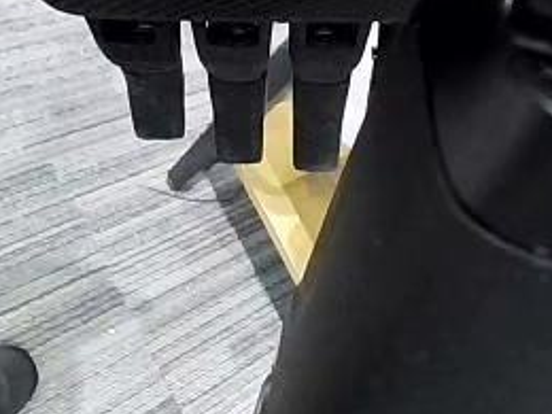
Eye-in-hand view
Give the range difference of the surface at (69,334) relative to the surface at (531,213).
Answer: roughly 0.519 m
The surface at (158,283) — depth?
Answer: roughly 0.613 m
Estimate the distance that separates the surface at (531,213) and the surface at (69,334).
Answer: roughly 0.565 m
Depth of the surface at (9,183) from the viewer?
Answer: roughly 0.567 m
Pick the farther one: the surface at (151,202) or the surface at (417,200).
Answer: the surface at (151,202)
